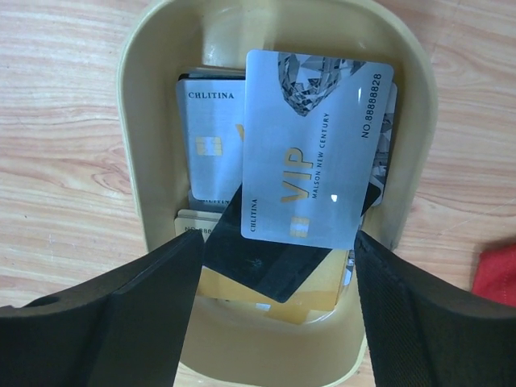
For my lab report, what is the width of the silver VIP card at (x=316, y=98)? (Unit: mm)
~53 millimetres.
I want to know how far the silver VIP card at (x=316, y=98) is from the camera. (Unit: mm)
~132 millimetres.
